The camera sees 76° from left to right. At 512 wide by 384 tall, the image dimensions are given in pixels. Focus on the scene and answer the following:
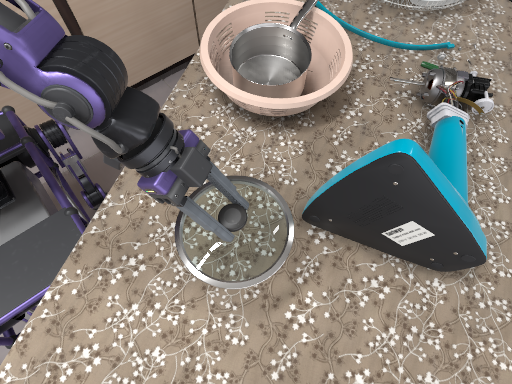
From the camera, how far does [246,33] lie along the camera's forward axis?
0.74 m

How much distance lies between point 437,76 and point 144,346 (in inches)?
31.25

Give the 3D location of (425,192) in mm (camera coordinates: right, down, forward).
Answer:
(231, 1, 448)

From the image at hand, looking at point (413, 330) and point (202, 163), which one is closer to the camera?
point (202, 163)

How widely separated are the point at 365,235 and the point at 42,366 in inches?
22.64

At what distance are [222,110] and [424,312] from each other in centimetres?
57.7

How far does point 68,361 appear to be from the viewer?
52.6cm

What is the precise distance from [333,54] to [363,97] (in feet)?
0.41

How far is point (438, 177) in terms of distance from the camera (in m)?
0.45

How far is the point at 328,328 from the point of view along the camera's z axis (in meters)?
0.56

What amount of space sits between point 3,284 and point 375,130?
938 millimetres

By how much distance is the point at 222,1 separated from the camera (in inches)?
65.71

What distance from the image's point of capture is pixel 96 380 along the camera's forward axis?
515 millimetres

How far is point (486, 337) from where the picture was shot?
55.7cm

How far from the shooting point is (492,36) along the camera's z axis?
90.3cm

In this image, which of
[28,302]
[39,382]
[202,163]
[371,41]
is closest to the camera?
[202,163]

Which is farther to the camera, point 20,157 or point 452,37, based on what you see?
point 20,157

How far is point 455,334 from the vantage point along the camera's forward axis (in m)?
0.56

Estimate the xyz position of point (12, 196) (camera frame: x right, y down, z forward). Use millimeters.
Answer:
(-641, 12, 867)

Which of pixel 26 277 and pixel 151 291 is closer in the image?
pixel 151 291

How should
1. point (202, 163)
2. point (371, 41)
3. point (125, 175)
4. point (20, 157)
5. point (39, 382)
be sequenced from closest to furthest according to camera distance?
1. point (202, 163)
2. point (39, 382)
3. point (125, 175)
4. point (371, 41)
5. point (20, 157)

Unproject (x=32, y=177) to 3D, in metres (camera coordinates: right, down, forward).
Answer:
(-0.667, -0.043, 0.983)

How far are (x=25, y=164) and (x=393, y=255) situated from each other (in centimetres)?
108.4
